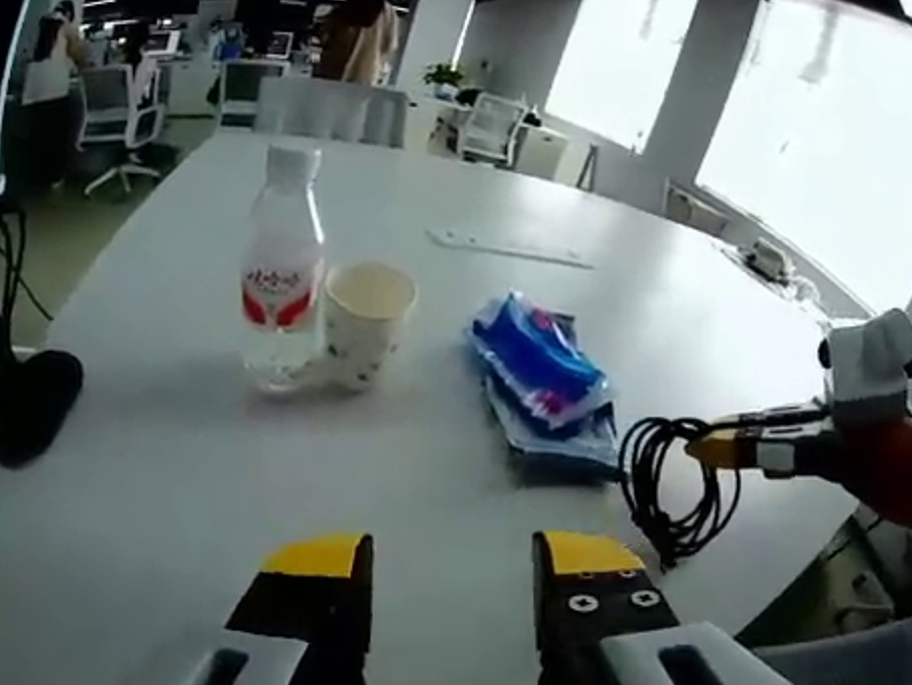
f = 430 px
the white paper cup located at (371,297) estimated length (cm) = 10
the white paper cup located at (371,297) grasp width (cm) = 5
